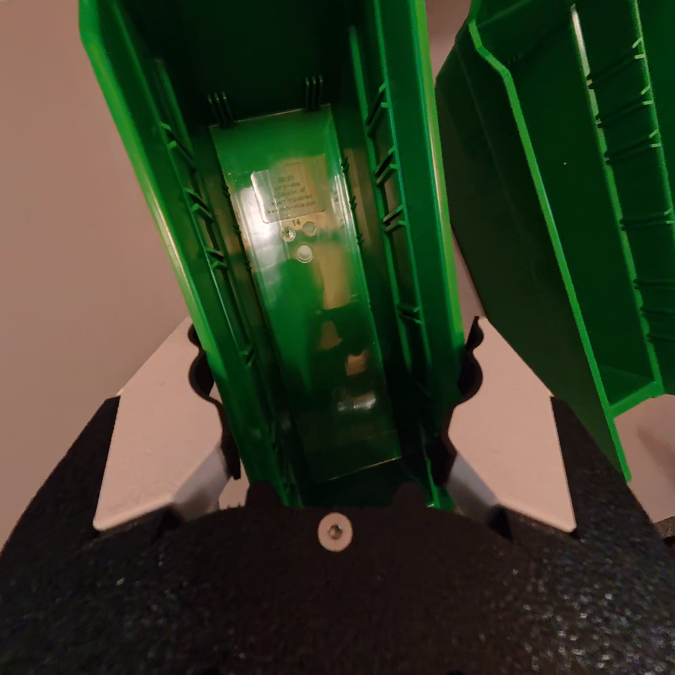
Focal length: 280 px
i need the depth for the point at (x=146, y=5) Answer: 101 mm
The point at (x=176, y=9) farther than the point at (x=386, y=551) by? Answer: 58 mm
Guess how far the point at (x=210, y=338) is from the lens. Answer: 102 mm
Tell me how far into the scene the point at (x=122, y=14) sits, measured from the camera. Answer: 96 mm
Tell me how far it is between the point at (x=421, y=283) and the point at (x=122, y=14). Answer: 144 mm
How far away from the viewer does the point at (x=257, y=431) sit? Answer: 126 mm
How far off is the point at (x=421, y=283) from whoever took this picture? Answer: 128 mm
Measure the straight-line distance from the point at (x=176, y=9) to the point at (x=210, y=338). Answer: 124 mm
